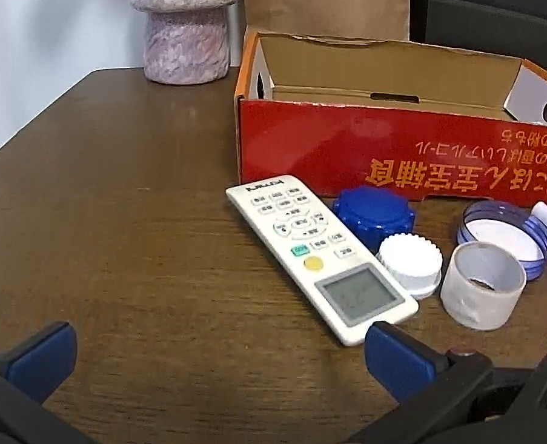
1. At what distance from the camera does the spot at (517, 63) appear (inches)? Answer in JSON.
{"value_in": 18.4}
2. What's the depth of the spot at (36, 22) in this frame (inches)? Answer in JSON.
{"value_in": 22.8}
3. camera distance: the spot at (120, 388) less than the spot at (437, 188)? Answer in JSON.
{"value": true}
